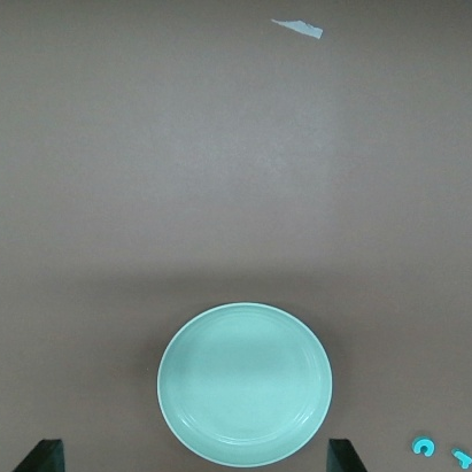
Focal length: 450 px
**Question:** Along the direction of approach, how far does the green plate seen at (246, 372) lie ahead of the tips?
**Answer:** The green plate seen at (246, 372): 0.354 meters.

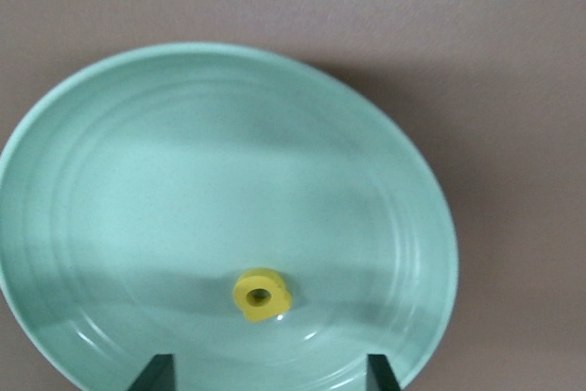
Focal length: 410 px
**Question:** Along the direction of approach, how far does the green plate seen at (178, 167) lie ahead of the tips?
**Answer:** The green plate seen at (178, 167): 0.021 meters.

